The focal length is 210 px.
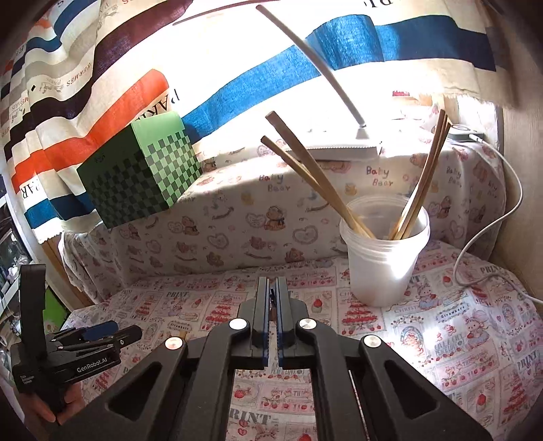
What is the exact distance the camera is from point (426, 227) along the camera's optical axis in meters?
0.153

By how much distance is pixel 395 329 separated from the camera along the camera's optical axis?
0.174 m

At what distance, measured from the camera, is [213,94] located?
0.299 metres

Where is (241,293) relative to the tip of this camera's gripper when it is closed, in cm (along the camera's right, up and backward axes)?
(-4.4, -5.6, -15.7)

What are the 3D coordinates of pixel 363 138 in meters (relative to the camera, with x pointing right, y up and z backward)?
(0.105, 0.104, -0.208)

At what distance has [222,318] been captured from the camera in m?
0.251

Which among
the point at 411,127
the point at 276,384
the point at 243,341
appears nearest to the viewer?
the point at 243,341

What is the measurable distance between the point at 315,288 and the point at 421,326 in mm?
147

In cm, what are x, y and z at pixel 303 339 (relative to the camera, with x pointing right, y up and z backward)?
(1.3, -4.4, -7.4)

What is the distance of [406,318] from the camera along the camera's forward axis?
0.589 feet

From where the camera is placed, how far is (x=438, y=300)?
0.574 feet

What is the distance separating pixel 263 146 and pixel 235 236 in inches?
6.22

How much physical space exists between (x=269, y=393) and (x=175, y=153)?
340 millimetres

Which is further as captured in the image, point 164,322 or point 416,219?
point 164,322

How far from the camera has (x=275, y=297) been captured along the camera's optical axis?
0.104 metres

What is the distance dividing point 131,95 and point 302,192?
360 millimetres

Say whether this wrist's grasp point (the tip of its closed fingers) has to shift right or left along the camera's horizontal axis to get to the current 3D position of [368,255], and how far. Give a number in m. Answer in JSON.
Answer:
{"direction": "right", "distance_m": 0.085}

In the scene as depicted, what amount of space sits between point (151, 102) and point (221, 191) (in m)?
0.274

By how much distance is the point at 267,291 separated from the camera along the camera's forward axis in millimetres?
105

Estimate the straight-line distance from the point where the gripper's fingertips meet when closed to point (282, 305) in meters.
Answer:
0.037

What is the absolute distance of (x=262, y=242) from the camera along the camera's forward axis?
0.305 metres

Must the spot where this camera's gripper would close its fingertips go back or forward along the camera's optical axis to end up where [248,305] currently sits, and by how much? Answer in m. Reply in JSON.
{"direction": "back", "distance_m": 0.034}

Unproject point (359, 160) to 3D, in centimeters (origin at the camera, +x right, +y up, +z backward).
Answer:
(10.3, 7.9, -21.9)

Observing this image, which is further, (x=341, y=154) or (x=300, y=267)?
(x=300, y=267)

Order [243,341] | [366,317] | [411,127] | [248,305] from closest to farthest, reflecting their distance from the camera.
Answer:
[243,341] < [248,305] < [366,317] < [411,127]

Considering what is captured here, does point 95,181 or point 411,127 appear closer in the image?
point 95,181

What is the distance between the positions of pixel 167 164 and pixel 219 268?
189 mm
